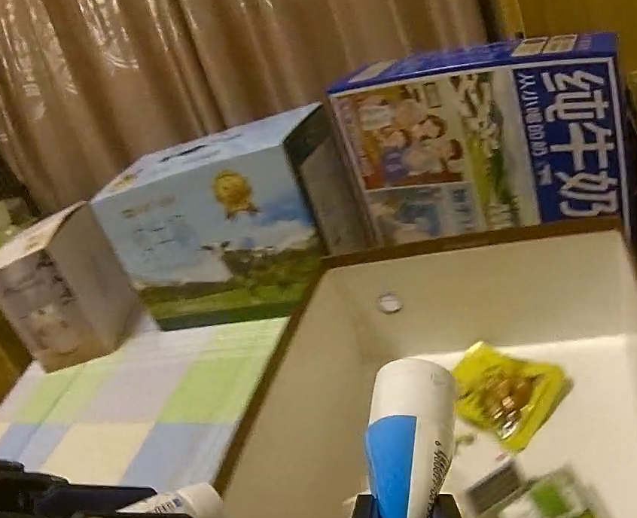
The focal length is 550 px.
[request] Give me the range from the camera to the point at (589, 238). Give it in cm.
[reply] 39.3 cm
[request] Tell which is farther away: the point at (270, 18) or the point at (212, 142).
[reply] the point at (270, 18)
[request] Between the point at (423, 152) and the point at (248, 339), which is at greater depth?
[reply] the point at (248, 339)
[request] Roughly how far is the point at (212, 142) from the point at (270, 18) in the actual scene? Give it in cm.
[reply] 92.6 cm
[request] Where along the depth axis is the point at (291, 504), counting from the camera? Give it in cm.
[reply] 35.6 cm
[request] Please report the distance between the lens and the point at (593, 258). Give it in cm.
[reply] 40.0 cm
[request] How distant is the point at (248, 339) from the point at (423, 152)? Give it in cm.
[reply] 28.1 cm
